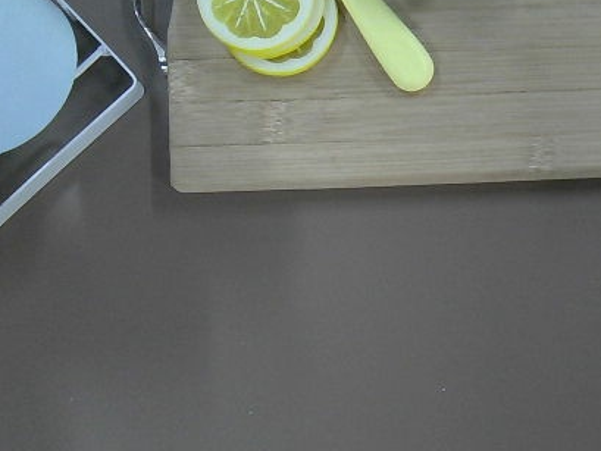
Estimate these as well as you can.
the spot at pixel (72,121) z-depth (centimetres)	36.5
the spot at pixel (282,163) depth estimate (centimetres)	34.6
the spot at pixel (244,426) depth (centimetres)	34.3
Distance (the spot at pixel (72,121), the spot at pixel (244,426)) (centimetres)	18.1
distance camera to the spot at pixel (410,253) (centimetres)	35.1
the spot at pixel (584,338) to the spot at pixel (282,163) dist (centimetres)	17.8
the spot at pixel (356,31) camera range (centimetres)	35.2
camera depth of the spot at pixel (584,338) (centimetres)	33.9
